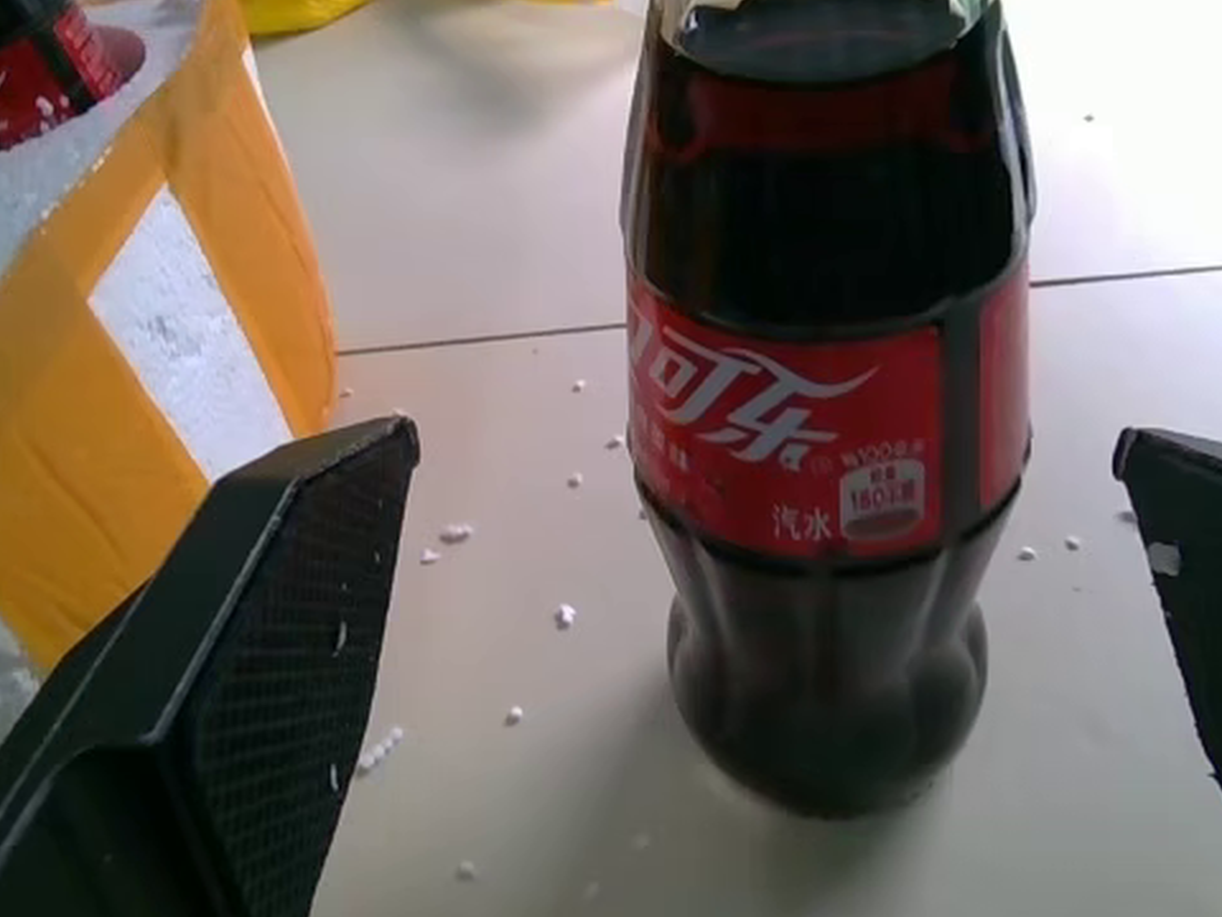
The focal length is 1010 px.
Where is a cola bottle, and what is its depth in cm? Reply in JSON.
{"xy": [831, 166], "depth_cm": 10.5}
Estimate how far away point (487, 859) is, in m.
0.176
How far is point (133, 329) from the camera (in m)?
0.178
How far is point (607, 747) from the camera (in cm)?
18.9
